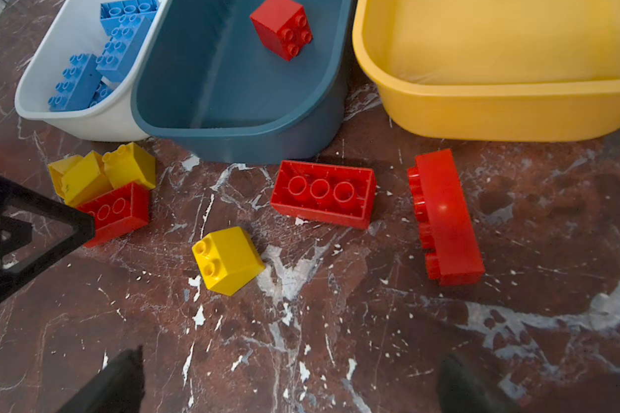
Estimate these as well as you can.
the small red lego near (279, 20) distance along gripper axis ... 9.4 in
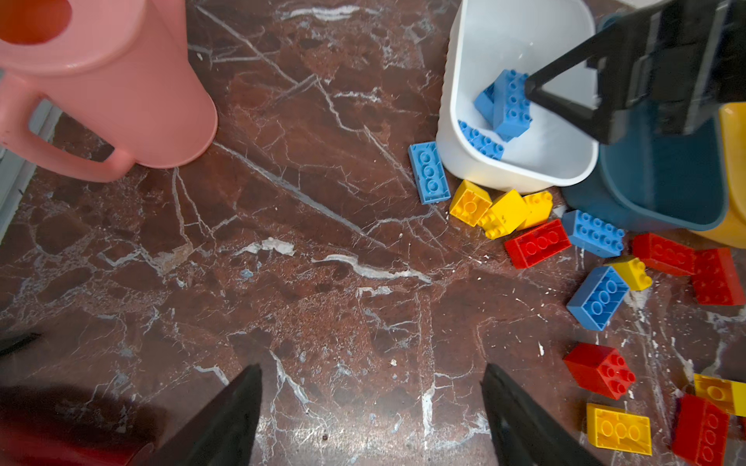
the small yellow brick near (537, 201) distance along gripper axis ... 8.1 in
